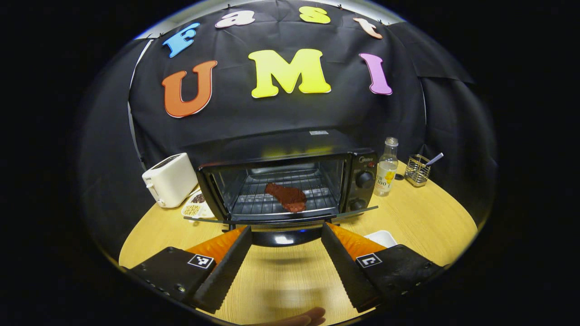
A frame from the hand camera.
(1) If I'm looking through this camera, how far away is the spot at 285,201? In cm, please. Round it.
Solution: About 30 centimetres
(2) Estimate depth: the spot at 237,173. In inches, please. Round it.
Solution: About 14 inches
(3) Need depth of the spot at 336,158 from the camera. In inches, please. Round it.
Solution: About 9 inches
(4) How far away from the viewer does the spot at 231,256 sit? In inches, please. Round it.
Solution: About 3 inches
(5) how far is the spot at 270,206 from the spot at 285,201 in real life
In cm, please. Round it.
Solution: About 4 centimetres
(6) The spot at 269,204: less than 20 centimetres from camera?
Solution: No
